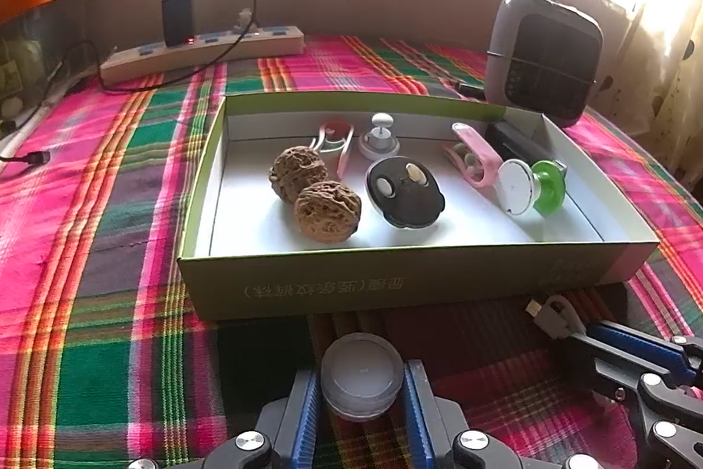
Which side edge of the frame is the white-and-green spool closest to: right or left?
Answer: Right.
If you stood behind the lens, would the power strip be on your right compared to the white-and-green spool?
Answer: No.
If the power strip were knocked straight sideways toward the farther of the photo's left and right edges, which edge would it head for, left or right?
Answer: Right.
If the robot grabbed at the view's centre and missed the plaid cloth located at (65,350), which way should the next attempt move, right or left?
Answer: Left.
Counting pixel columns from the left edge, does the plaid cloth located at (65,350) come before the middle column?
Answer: Yes.
